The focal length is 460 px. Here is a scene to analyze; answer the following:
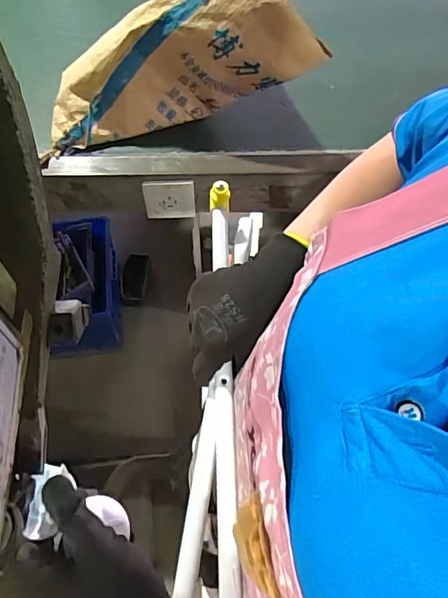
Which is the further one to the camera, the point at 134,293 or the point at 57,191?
the point at 134,293

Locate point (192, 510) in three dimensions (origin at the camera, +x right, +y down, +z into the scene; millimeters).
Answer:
(-28, 169, 396)

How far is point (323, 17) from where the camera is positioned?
1401 millimetres

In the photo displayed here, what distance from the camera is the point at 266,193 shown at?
80.1 centimetres

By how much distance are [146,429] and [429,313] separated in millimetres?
1356

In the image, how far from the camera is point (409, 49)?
5.008 ft

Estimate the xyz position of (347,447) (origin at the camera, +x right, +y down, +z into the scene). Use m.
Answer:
(0.052, 0.063, 0.216)

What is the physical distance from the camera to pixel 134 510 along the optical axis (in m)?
1.286

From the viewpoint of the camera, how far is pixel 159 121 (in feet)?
2.659

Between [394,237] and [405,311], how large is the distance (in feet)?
0.131

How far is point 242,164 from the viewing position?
2.524 feet

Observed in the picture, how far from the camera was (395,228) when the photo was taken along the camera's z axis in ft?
0.782

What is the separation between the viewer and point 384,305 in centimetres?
22.6

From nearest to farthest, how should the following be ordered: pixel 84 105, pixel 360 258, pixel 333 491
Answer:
pixel 333 491
pixel 360 258
pixel 84 105

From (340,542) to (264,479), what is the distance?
7.2cm

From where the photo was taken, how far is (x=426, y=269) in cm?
22.0

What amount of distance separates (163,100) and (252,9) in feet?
0.701

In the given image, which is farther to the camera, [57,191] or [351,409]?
[57,191]

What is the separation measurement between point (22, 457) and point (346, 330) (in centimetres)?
20.2

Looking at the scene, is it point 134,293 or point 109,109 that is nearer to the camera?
point 109,109

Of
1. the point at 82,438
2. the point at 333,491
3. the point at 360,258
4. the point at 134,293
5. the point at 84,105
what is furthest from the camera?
the point at 134,293

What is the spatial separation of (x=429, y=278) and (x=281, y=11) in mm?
586

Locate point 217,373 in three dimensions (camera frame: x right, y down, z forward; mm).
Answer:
(-8, 64, 421)
